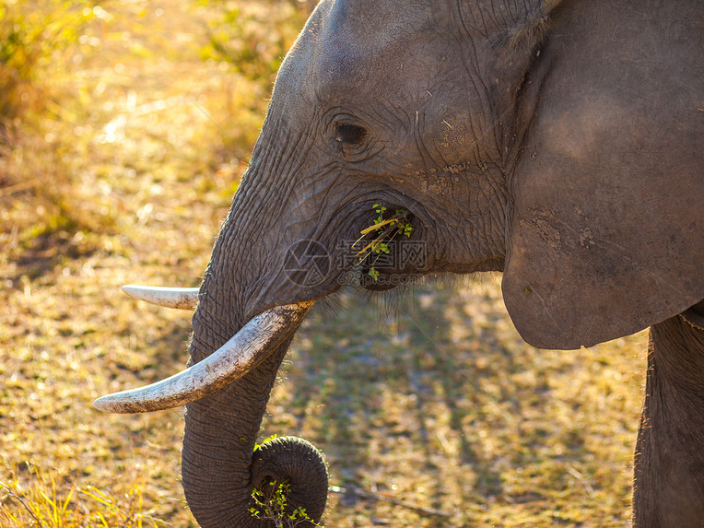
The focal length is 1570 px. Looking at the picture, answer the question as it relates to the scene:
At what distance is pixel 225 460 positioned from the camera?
5415 mm

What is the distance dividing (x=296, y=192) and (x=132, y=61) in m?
14.4

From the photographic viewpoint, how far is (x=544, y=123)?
4503mm

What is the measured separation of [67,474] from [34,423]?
89 centimetres

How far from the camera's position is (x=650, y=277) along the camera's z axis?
437cm

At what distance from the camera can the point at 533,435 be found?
9115 mm

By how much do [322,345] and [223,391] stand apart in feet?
17.2

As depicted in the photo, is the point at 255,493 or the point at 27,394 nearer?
the point at 255,493

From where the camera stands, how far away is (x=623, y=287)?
4471 mm

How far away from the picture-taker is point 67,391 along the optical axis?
29.6 feet

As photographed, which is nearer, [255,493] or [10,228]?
[255,493]

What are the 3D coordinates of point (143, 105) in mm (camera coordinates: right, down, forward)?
(-2267, -1721, 17067)

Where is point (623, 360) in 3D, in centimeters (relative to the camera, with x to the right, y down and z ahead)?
(183, 65, 1060)

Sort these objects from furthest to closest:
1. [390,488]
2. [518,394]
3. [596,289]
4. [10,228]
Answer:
1. [10,228]
2. [518,394]
3. [390,488]
4. [596,289]

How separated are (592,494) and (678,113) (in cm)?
440

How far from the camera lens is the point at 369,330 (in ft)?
36.0

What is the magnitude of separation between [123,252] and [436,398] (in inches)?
130

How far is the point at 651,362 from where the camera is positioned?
6357 mm

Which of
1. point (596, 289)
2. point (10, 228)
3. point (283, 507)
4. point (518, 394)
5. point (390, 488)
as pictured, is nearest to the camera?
point (596, 289)

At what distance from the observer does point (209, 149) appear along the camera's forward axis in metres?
14.9

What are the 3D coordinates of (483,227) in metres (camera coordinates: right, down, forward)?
(0.43, -0.12, 5.14)

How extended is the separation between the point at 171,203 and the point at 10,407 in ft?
16.8

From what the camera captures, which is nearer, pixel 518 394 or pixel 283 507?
pixel 283 507
